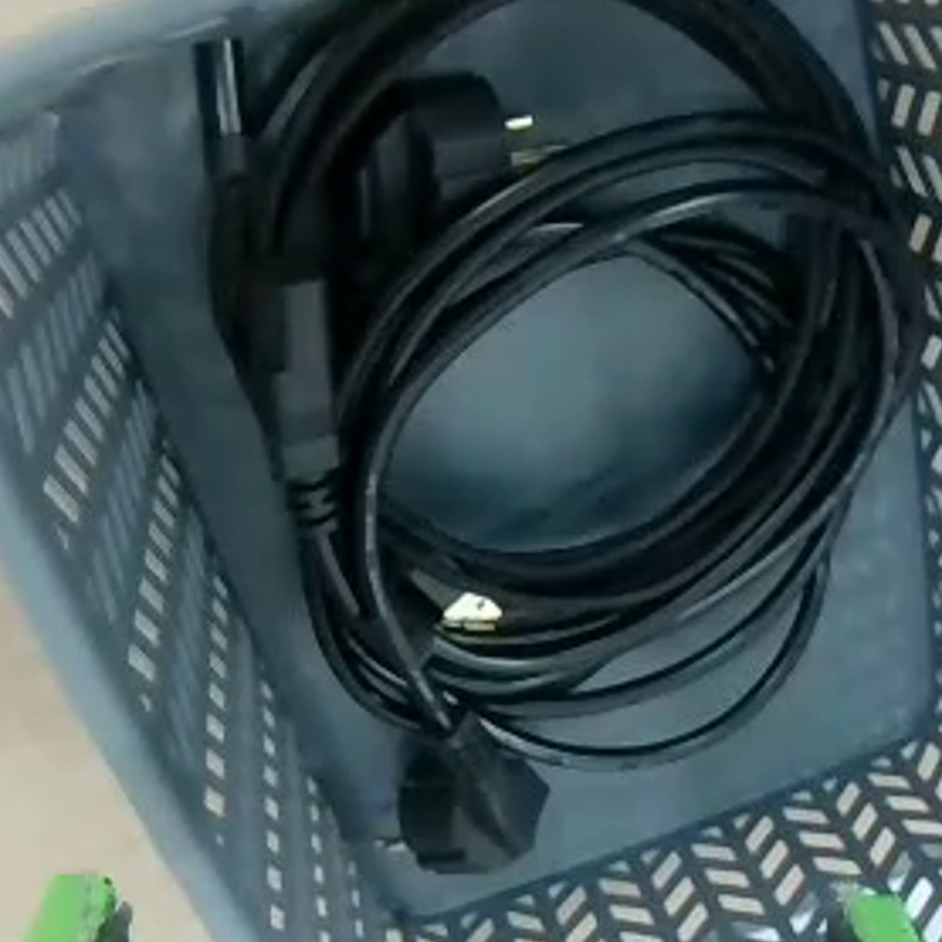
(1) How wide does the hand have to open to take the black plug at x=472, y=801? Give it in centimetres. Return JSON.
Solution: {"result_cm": 4.1}
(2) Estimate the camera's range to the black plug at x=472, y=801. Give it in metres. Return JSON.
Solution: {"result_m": 0.331}
